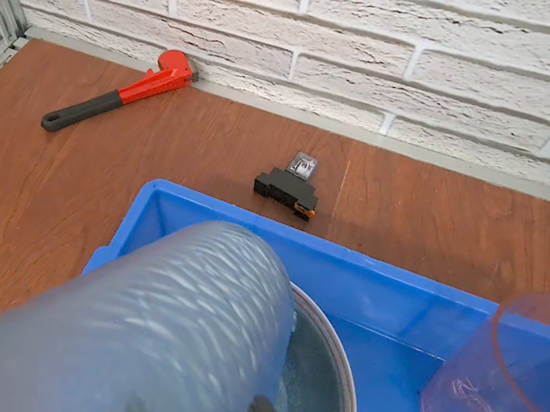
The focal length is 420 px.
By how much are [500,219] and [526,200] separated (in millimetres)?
46

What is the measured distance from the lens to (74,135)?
1.695ft

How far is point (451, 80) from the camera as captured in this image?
52.7 cm

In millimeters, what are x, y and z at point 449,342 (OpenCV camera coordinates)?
(142, 107, 402)

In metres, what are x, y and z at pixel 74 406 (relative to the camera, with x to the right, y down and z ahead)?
(-0.032, 0.030, 0.064)

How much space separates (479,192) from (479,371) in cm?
29.1

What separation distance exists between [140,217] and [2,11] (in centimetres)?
51.1

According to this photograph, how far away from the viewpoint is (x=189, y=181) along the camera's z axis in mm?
503

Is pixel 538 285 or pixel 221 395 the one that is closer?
pixel 221 395

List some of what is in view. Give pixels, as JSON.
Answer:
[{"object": "pink tumbler", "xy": [532, 382]}, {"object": "blue tumbler", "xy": [125, 336]}]

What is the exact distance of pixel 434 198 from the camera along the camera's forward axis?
0.537 m

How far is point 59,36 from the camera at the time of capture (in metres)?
0.643

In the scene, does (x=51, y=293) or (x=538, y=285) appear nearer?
(x=51, y=293)

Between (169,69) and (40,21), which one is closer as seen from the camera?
(169,69)

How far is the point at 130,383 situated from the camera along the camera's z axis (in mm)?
74

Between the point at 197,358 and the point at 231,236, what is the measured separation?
0.072m

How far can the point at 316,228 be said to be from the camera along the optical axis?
1.619 ft

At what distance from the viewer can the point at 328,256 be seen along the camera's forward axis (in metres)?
0.366
